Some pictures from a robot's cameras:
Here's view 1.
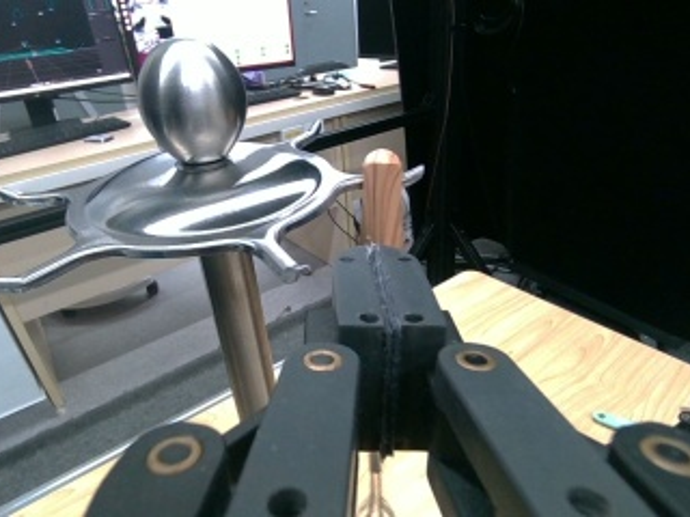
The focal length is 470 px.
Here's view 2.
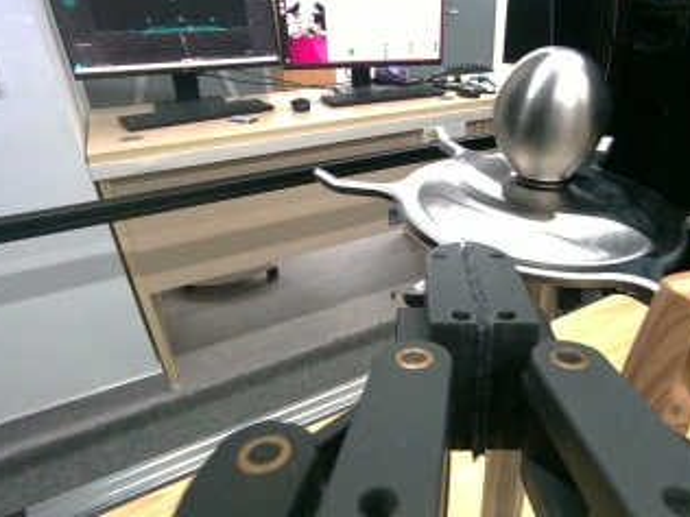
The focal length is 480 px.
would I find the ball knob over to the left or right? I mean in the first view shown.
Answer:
left
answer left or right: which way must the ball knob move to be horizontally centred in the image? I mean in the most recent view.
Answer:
left
